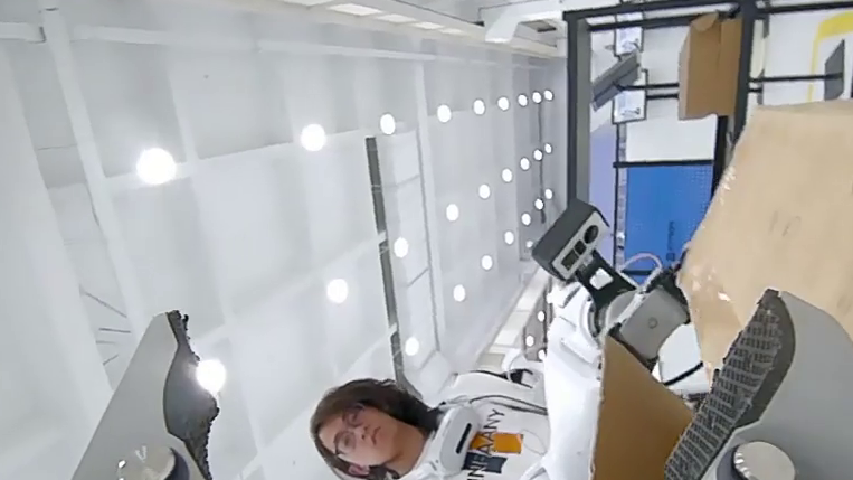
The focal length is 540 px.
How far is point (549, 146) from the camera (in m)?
6.709
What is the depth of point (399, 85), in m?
5.344
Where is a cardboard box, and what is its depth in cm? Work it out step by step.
Pixel: (711, 48)
Opposite edges: (705, 115), (713, 13)
Span in the image = sqrt((713 - 705)^2 + (115 - 13)^2) = 102 px
Real span ≈ 22.9 cm
Distance from the camera = focal length * real span / span in the image = 540 * 22.9 / 102 = 121.2 cm
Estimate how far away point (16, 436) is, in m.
2.871
